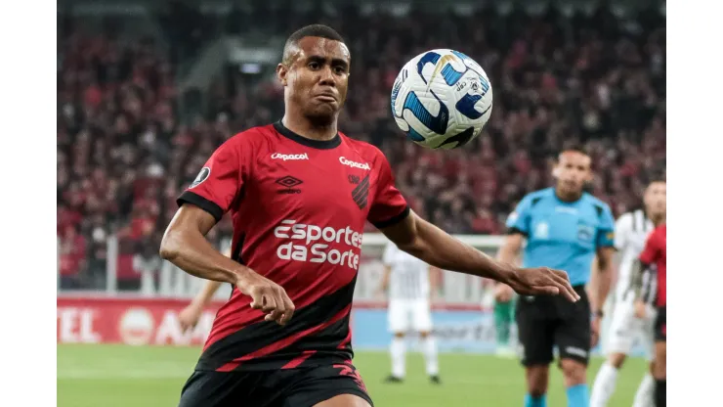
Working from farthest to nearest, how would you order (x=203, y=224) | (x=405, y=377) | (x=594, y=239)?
(x=405, y=377) > (x=594, y=239) > (x=203, y=224)

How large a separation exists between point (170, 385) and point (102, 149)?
86.7 ft

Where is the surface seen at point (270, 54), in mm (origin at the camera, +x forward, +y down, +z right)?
(59094, -4147, -2543)

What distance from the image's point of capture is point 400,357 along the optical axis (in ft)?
85.0

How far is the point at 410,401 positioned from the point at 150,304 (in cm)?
1379

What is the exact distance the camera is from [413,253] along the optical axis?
31.3 ft

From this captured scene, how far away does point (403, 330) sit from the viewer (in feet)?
88.1

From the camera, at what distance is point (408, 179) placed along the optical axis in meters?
47.7

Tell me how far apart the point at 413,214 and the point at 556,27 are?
49.2 meters

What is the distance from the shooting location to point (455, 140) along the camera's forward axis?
9336 millimetres

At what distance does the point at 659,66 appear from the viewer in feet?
183

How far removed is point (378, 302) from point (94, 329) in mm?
4754

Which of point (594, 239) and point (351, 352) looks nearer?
point (351, 352)

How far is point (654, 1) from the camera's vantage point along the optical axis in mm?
59219

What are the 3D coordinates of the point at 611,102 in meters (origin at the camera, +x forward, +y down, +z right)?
(52.87, -2.52, 6.22)

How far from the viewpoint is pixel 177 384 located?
81.1 feet

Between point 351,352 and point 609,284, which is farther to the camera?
point 609,284

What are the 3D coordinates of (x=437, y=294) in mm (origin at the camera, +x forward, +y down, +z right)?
(35219, 1515, 1256)

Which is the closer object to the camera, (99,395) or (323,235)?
(323,235)

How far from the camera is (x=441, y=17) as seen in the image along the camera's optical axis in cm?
5928

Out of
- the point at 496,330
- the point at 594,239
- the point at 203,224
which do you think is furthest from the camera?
the point at 496,330

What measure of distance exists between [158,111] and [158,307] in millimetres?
20357

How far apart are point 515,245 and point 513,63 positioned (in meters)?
40.5
